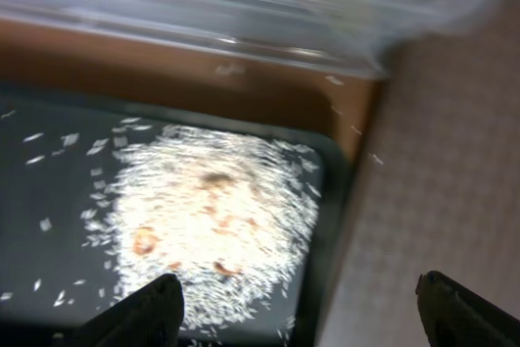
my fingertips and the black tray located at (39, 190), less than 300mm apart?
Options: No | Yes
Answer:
Yes
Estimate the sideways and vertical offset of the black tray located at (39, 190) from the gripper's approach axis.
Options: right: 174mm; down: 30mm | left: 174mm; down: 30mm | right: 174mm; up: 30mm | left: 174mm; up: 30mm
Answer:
left: 174mm; down: 30mm
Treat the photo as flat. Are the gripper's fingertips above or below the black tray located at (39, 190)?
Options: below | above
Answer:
below
